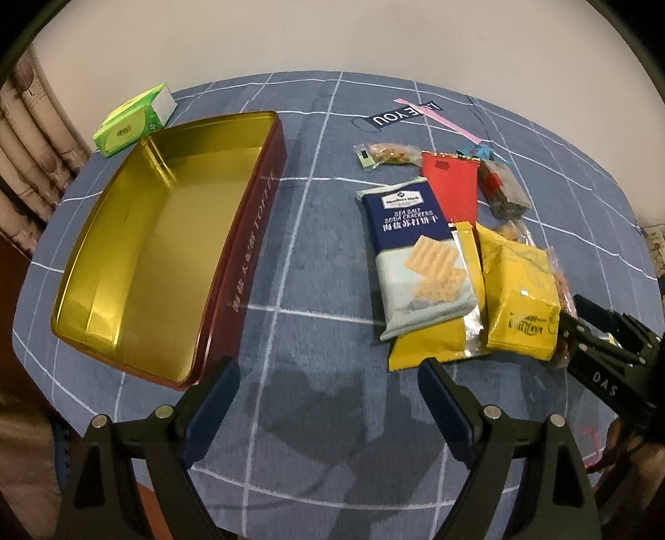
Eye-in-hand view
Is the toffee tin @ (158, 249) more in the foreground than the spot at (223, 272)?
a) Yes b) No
b
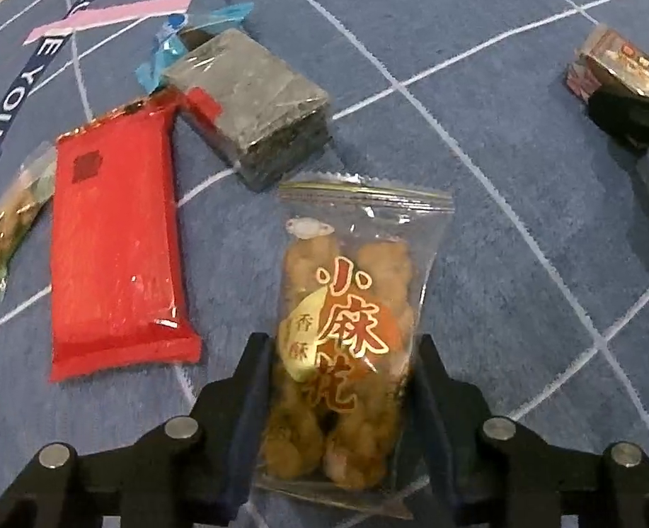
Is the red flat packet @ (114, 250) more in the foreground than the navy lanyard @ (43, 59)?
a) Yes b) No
a
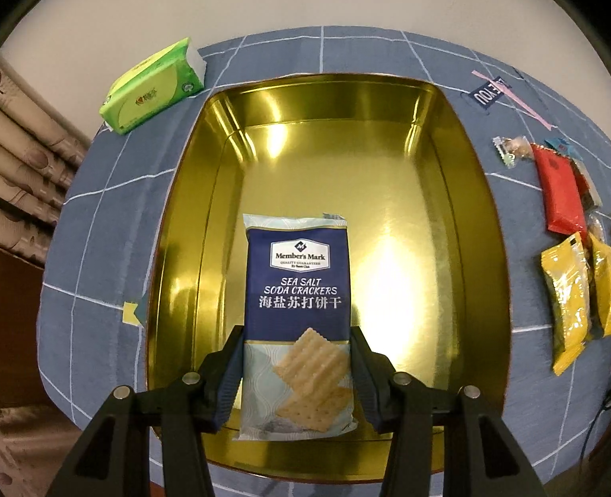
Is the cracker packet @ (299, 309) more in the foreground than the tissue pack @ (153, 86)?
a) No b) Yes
b
